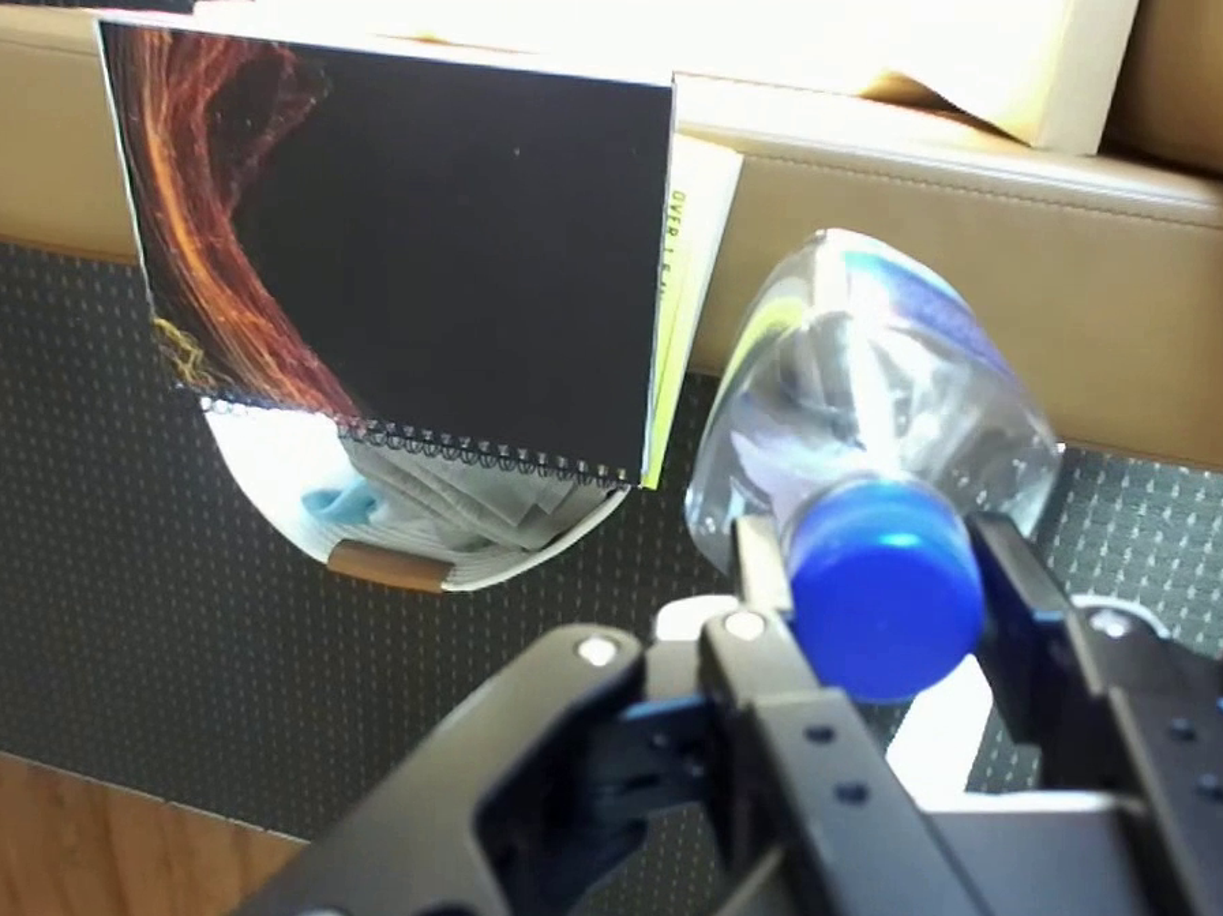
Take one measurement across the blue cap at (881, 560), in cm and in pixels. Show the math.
True size ≈ 3.6 cm
Edge pixels: (871, 480), (899, 699)
Size in pixels = √((899 − 871)² + (699 − 480)²) = 221 px
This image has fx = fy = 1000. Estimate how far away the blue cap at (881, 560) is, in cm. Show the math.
Distance from the camera = focal length × true size ÷ size in pixels = 1000 × 3.6 ÷ 221 = 16.3 cm
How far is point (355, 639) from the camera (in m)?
1.390
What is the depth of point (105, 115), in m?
0.429
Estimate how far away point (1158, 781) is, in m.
0.093
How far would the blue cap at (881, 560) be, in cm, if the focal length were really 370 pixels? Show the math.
Distance from the camera = focal length × true size ÷ size in pixels = 370 × 3.6 ÷ 221 = 6.0 cm
